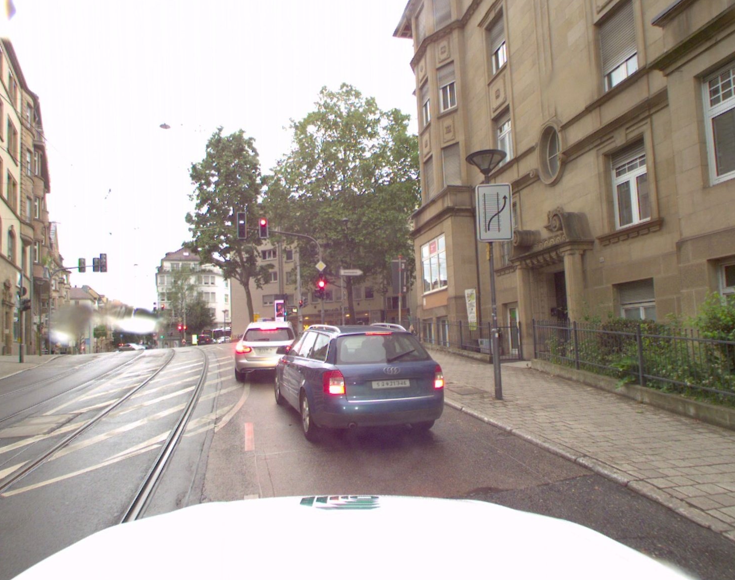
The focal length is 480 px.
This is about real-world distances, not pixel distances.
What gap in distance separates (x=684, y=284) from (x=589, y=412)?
11.6ft

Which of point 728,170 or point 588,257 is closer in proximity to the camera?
point 728,170

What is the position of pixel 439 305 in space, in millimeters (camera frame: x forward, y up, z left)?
(19633, -674, -2819)

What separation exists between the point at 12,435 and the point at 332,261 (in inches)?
1484

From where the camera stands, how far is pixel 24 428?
687 centimetres

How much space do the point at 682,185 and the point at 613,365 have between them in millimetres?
3392

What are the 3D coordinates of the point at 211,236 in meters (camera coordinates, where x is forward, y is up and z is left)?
(49.09, 5.41, 16.25)

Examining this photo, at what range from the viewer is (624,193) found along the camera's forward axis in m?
12.4

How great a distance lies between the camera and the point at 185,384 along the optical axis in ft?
36.8

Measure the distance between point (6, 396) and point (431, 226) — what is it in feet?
51.0

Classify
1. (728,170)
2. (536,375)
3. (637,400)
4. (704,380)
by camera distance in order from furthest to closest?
(536,375) → (728,170) → (637,400) → (704,380)

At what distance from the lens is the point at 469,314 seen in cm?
1772

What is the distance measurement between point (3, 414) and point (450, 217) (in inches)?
595

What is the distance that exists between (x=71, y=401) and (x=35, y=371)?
10301 millimetres

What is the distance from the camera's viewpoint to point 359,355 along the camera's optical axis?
5.71m

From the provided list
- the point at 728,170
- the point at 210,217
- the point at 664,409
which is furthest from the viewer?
the point at 210,217

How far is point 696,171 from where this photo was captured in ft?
29.2

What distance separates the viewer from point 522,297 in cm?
1477

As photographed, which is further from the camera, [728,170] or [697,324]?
[728,170]

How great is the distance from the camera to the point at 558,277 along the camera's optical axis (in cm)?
1473

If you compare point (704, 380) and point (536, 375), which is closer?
point (704, 380)

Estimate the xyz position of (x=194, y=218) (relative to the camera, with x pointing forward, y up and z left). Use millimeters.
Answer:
(54977, 8071, 20194)

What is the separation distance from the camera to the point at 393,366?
567cm
